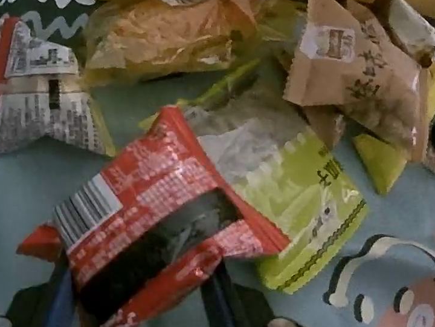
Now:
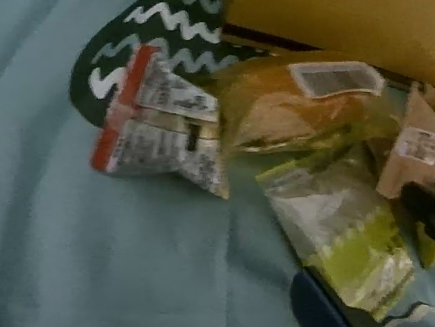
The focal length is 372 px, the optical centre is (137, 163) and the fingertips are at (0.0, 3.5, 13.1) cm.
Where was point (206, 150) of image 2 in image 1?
[72, 105]
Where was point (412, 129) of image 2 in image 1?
[320, 28]
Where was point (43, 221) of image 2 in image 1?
out of view
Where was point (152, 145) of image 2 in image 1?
[20, 113]
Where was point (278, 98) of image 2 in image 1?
[138, 18]
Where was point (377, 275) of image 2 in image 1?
[312, 213]
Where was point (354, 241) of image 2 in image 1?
[273, 177]
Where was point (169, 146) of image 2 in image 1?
[33, 109]
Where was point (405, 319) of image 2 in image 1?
[363, 257]
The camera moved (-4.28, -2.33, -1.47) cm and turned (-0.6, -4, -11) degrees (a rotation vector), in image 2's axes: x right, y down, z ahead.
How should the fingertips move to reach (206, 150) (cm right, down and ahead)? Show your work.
In image 1: (72, 105)
Lens distortion: small
Corrected for the turn = (72, 105) rotated by (0.6, 4, 11) degrees = (111, 93)
Disparity in x = 111 − 206 = -95 px
Pixels from centre = 111 − 137 = -26 px
Depth = (focal length × move right − pixels from centre × move ahead) / disparity = (372 × (-4.28) − (-26) × (-1.47)) / (-95) = (-1592.16 − 38.22) / (-95) = -1630.38 / (-95) = 17.2 cm
Right of the camera = (x − centre x) × depth / focal length = (206 − 137) × 17.2 / 372 = 3.2 cm
Down from the camera = (y − centre y) × depth / focal length = (150 − 163) × 17.2 / 372 = -0.6 cm
Offset = (right, down, depth) − fingertips = (3.2, -0.6, 17.2) − (0.0, 3.5, 13.1) = (3.2, -4.1, 4.1) cm
If I closed now, would that point be between the fingertips? no
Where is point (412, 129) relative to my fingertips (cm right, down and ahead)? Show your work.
In image 1: (320, 28)
Lens distortion: large, but it has little effect on this depth
Corrected for the turn = (320, 28) rotated by (0.6, 4, 11) degrees = (378, 60)
Disparity in y = 60 − 129 = -69 px
Pixels from centre = 60 − 163 = -103 px
Depth = (focal length × move down − pixels from centre × move ahead) / disparity = (372 × (-2.33) − (-103) × (-1.47)) / (-69) = (-866.76 − 151.41) / (-69) = -1018.17 / (-69) = 14.8 cm
Right of the camera ≈ 13.8 cm
Down from the camera ≈ -1.7 cm
Offset = (right, down, depth) − fingertips = (13.8, -1.7, 14.8) − (0.0, 3.5, 13.1) = (13.8, -5.2, 1.7) cm
If I closed now, would that point be between the fingertips? no
